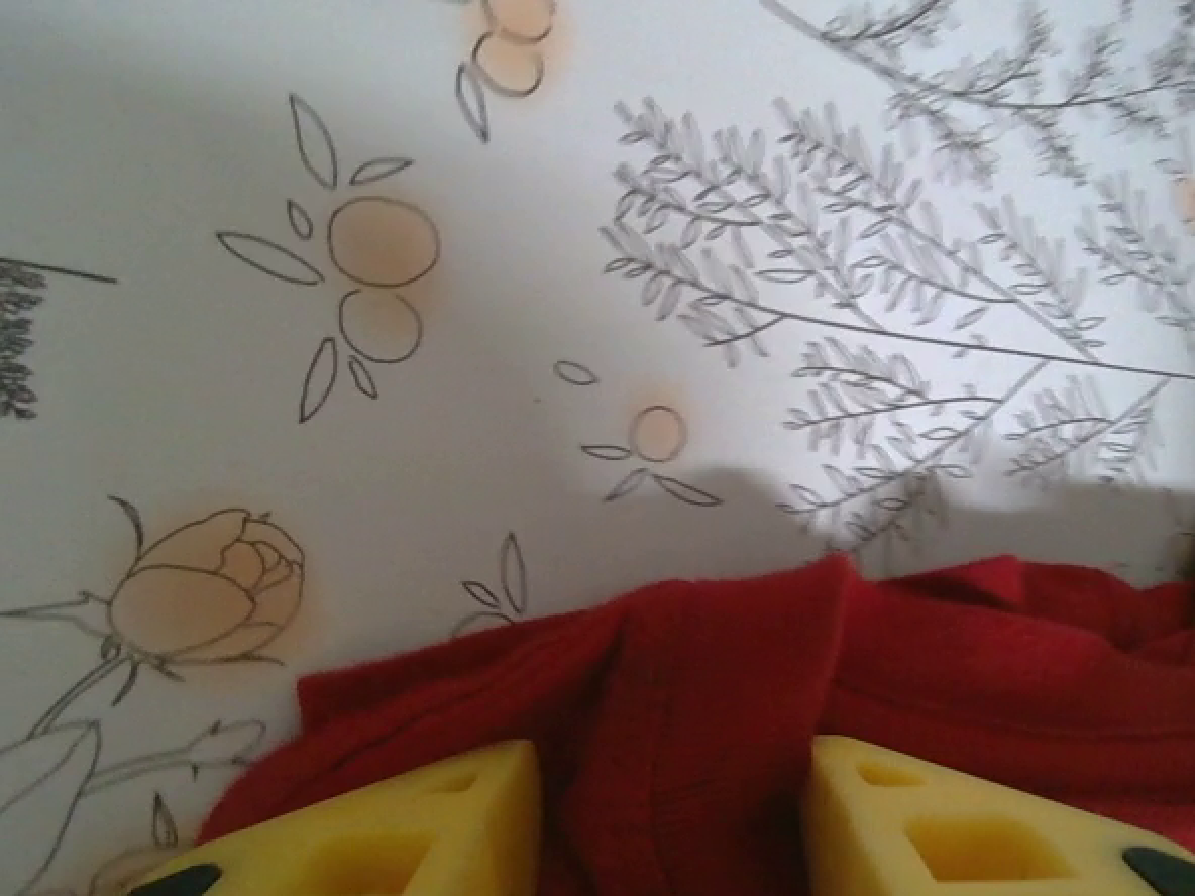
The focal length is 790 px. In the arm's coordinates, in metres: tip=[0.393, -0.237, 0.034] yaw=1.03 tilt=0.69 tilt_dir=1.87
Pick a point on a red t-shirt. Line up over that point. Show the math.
Red t-shirt: at (1010, 687)
Where the gripper would land: (667, 773)
Gap right in the image ≈ 0.050 m
Gap up in the image ≈ 0.006 m
Image right, in the arm's axes = (cos(yaw), sin(yaw)) = (cos(1.03), sin(1.03)) = (0.515, 0.857)
Image up, in the arm's axes = (-sin(yaw), cos(yaw)) = (-0.857, 0.515)
Move = gap right * image right + gap up * image up = 0.050 * (0.515, 0.857) + 0.006 * (-0.857, 0.515) = (0.021, 0.046) m
New position = tip + move = (0.393, -0.237) + (0.021, 0.046) = (0.414, -0.191) m
Distance to move = sqrt(0.021^2 + 0.046^2) = 0.051 m
Already lined up (within 0.02 m)? 0.051 >= 0.02, so no
